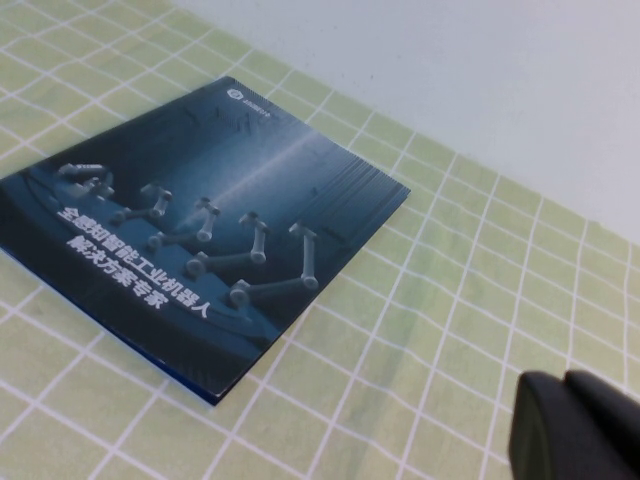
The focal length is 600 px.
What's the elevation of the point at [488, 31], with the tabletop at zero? 0.122 m
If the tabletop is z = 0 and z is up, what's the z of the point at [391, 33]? 0.076 m
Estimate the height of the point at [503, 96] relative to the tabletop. 0.074 m
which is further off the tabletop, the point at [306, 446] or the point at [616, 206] The point at [616, 206]
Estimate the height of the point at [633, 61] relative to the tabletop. 0.157 m
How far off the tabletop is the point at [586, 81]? 0.123 m
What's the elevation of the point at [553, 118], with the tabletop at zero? 0.078 m
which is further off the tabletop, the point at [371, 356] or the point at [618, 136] The point at [618, 136]
